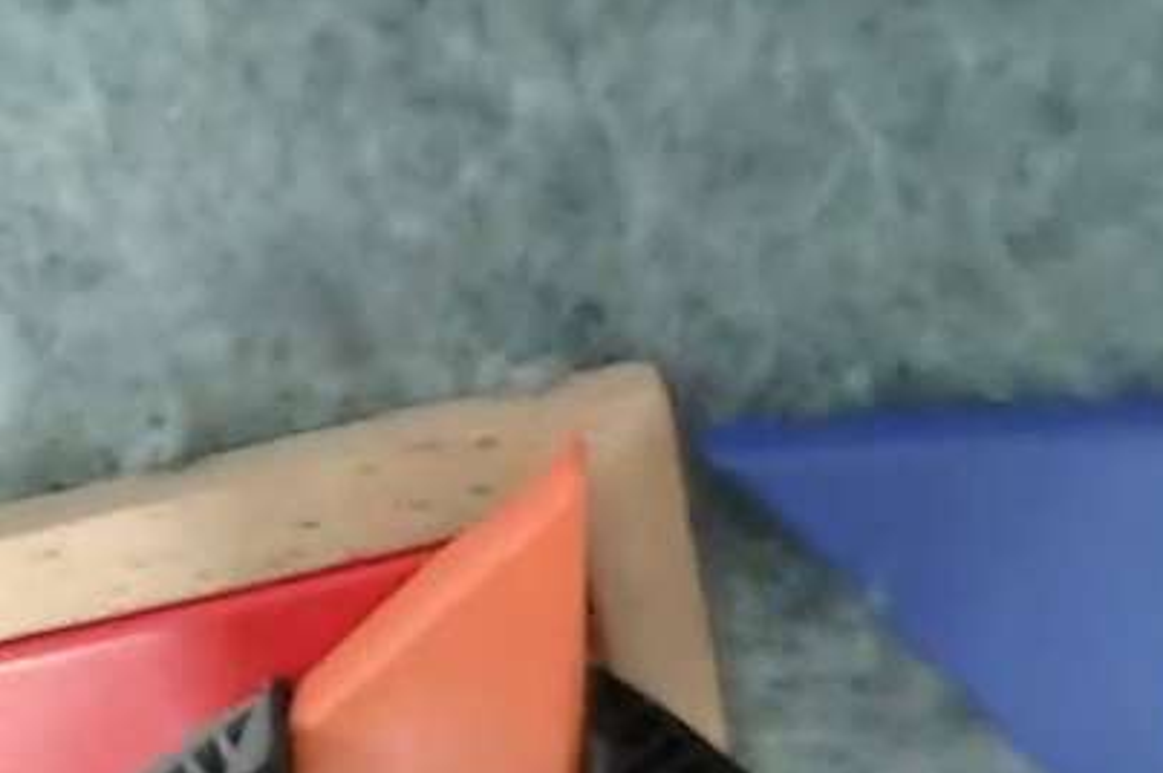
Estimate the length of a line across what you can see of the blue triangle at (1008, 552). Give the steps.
Actual size: about 2.7 cm
Endpoints: (918, 651), (1158, 389)
Size in pixels = sqrt((1158 - 918)^2 + (651 - 389)^2) = 355 px
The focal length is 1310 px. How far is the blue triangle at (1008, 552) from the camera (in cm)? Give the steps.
Distance from the camera = focal length * actual size / size in pixels = 1310 * 2.7 / 355 = 10.0 cm
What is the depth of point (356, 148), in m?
0.097
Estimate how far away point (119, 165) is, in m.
0.099
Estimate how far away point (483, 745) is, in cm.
11.2
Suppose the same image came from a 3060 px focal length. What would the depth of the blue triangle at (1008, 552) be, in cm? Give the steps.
Distance from the camera = focal length * actual size / size in pixels = 3060 * 2.7 / 355 = 23.3 cm
